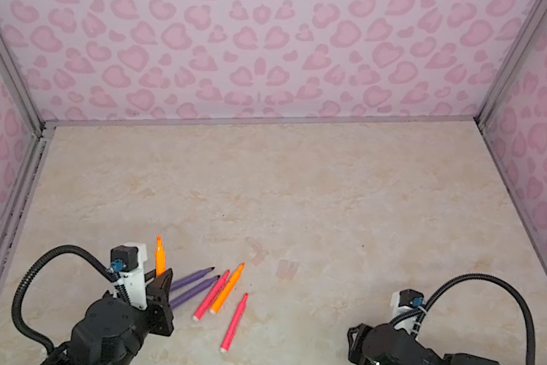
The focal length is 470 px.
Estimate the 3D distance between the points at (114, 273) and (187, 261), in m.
0.36
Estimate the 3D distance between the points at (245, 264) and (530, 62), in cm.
80.1
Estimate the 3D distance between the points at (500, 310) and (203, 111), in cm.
80.4
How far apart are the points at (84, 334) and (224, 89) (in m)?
0.77
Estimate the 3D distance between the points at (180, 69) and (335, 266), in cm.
58.4
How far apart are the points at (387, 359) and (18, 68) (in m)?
1.00
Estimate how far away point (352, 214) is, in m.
1.05
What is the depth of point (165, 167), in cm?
114.0
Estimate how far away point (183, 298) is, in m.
0.92
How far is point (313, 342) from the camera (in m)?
0.88
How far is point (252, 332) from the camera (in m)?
0.89
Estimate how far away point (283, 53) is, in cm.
111.3
